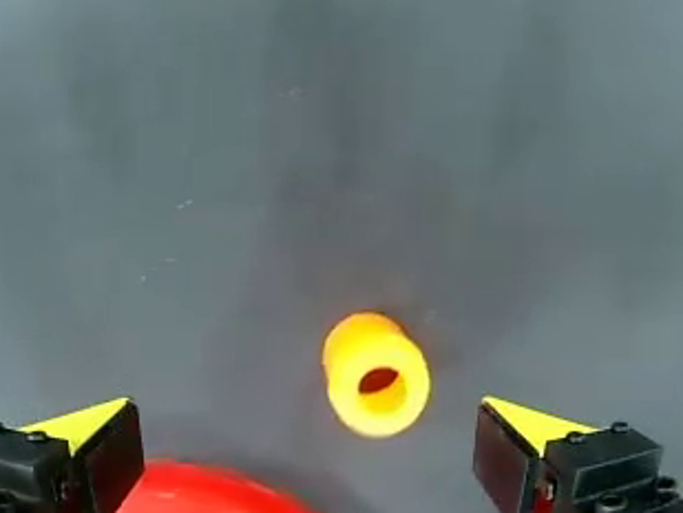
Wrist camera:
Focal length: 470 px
<question>What's the straight distance from the spot at (626, 122) over to the orange cylinder at pixel (374, 374)? Give it in mm. Format: JSON</question>
<answer>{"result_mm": 157}</answer>
<question>What is the depth value of the spot at (597, 399)? Give it in mm. Format: JSON</question>
<answer>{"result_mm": 168}</answer>
<question>What's the depth of the orange cylinder at pixel (374, 374) in this frame? Give it in mm. Format: JSON</question>
<answer>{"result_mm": 128}</answer>
<question>quick q: the spot at (626, 122) under 300 mm from the cam? Format: JSON</question>
<answer>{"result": true}</answer>
<question>Hey, which is nearer the camera, the spot at (628, 118) or the spot at (505, 498)? Format: JSON</question>
<answer>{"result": "spot at (505, 498)"}</answer>
<question>How far into the scene is the spot at (261, 56), counting from the camera? Give it in mm. Format: JSON</question>
<answer>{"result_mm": 177}</answer>
